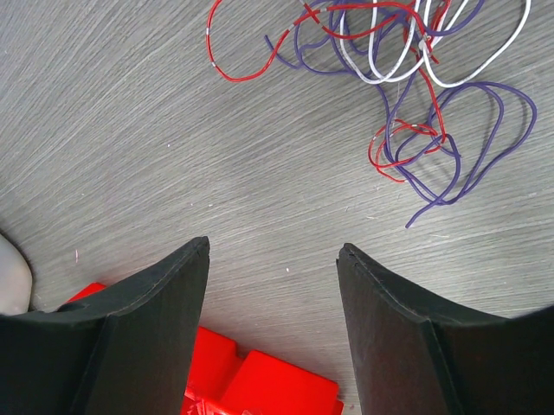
The spot at pixel (319,136) appears at a camera distance of 239 mm.
The distance from the camera to the spot at pixel (521,226) is 211 mm.
In the real scene, the spot at pixel (116,390) and the spot at pixel (319,136) are separated by 201 mm, point to point.
The spot at pixel (310,32) lies at a distance from the spot at pixel (273,200) of about 126 mm.
Between the spot at pixel (310,32) and the spot at pixel (273,200), the one closer to the camera is the spot at pixel (310,32).
